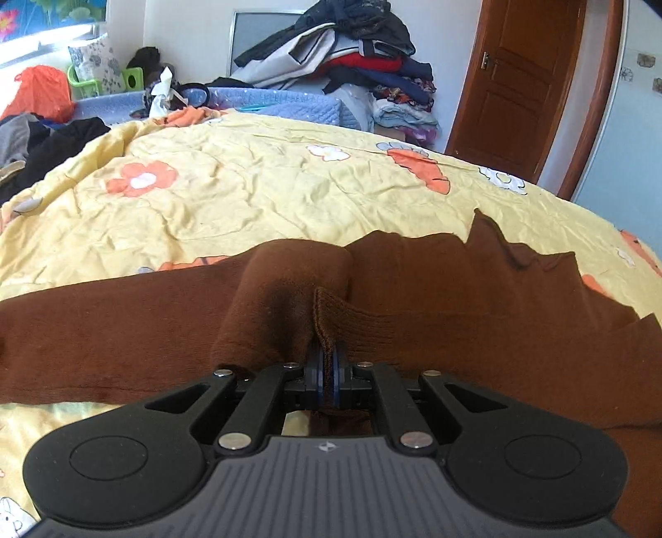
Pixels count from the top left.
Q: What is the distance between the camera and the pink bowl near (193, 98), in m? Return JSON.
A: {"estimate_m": null}
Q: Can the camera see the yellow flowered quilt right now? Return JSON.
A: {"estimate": true}
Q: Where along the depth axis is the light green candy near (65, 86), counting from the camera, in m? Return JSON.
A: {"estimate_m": null}
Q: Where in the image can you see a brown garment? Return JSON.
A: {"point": [414, 298]}
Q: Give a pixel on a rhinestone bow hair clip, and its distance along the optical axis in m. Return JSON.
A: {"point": null, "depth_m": null}
